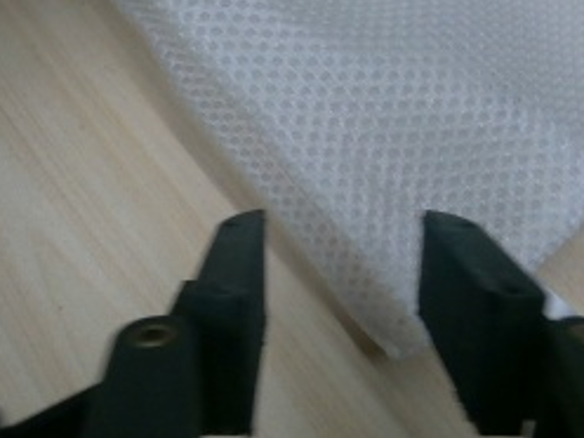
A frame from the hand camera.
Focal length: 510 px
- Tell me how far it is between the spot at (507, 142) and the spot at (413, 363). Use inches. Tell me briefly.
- 2.6 in or so.
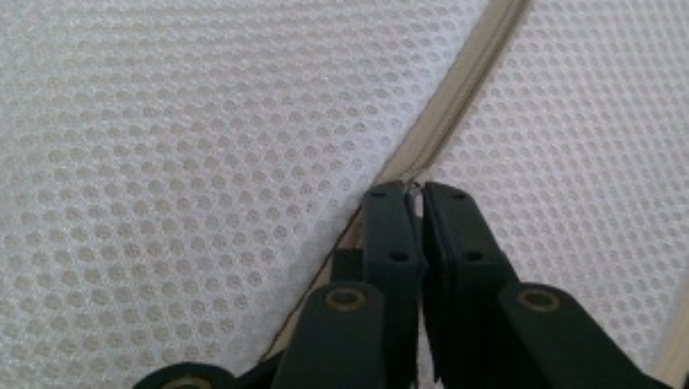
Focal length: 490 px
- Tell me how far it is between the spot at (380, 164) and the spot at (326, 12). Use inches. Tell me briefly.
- 1.8 in or so.
